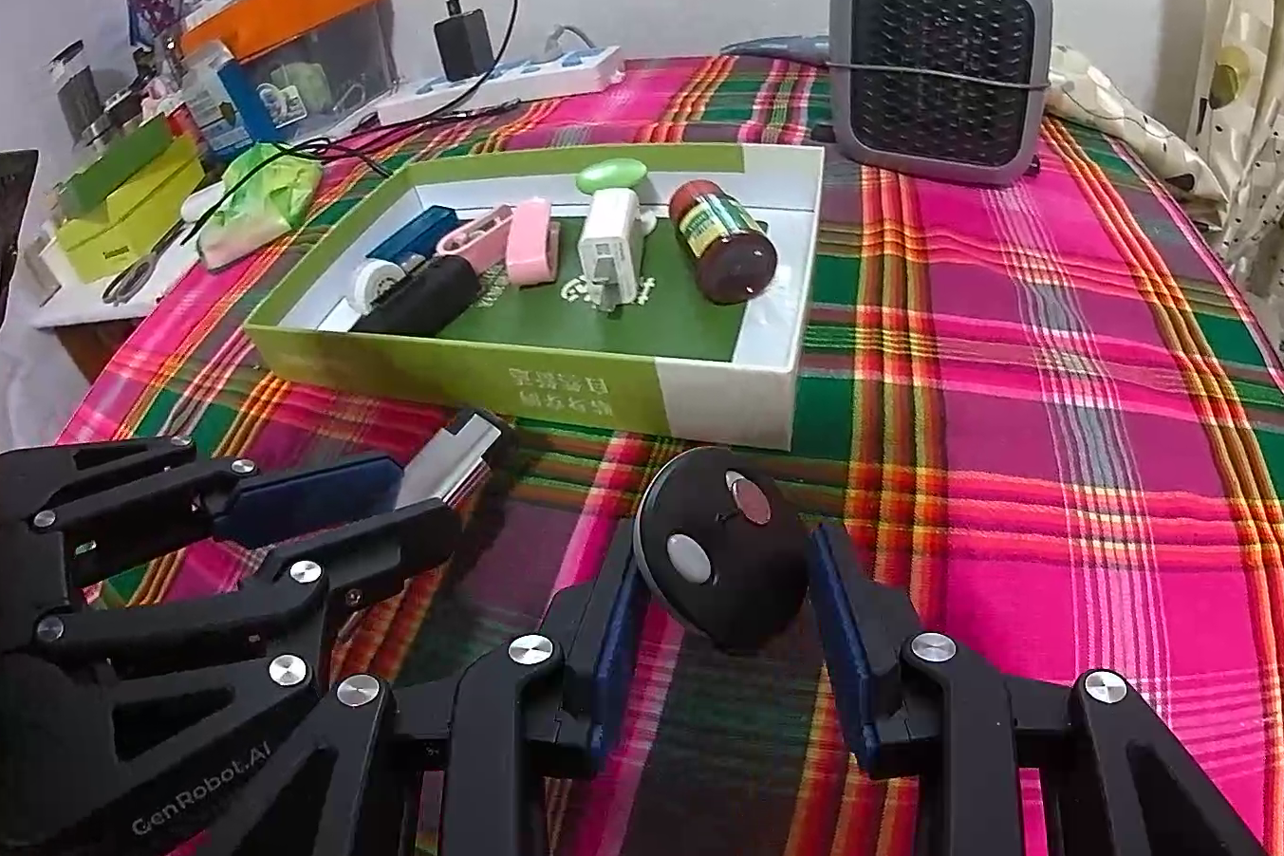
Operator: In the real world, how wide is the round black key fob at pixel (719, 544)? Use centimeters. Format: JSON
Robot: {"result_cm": 4}
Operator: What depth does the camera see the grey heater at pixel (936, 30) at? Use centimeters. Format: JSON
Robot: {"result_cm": 23}
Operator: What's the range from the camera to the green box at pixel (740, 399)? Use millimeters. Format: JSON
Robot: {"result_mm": 164}
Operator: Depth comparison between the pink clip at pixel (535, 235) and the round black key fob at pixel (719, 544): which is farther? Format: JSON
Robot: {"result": "pink clip"}
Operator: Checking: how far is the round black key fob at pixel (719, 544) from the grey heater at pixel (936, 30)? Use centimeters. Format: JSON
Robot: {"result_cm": 26}
